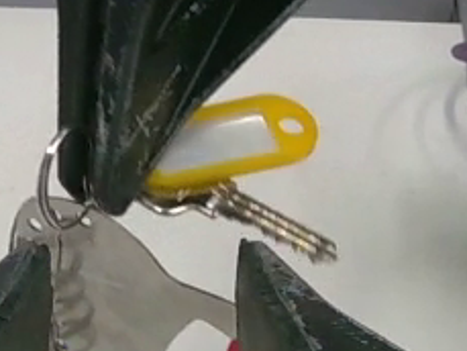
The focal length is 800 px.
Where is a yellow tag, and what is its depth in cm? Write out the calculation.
Location: (251, 133)
Opposite edges: (216, 104), (238, 177)
Span in pixels = √((238 - 216)² + (177 - 104)²) = 76 px
Physical span ≈ 1.8 cm
Distance from the camera = focal length × physical span / span in pixels = 800 × 1.8 / 76 = 18.9 cm
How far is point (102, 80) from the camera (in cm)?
16.5
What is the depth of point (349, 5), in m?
0.741
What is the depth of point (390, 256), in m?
0.478
